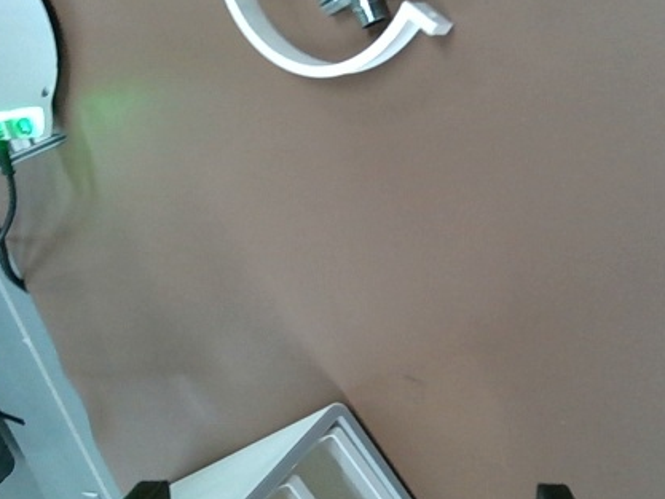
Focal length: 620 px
Operator: Tell me the distance between the camera and the white curved strip @ [275, 47]. (Unit: inches) Use a full sentence. If it isn't there, say "None".
Robot: The distance from the camera to the white curved strip @ [275, 47] comes out to 17.6 inches.
Operator: From the camera, how far is the point at [353, 56]? (Unit: inches) Use a full sentence.
Robot: The camera sees the point at [353, 56] at a depth of 17.0 inches.
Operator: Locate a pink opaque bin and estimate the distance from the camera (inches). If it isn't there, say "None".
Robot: None
